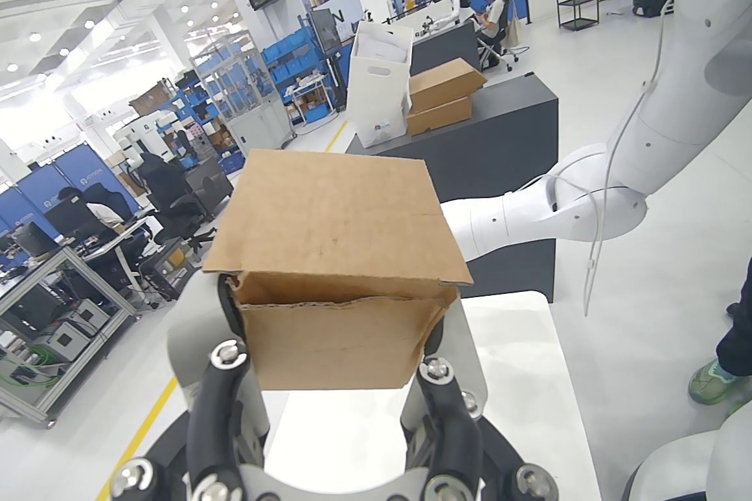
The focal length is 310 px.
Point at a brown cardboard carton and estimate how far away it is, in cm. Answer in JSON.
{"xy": [436, 86], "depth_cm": 99.1}
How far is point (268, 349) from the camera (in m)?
0.115
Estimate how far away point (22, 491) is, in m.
1.902
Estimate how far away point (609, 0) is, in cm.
439.1
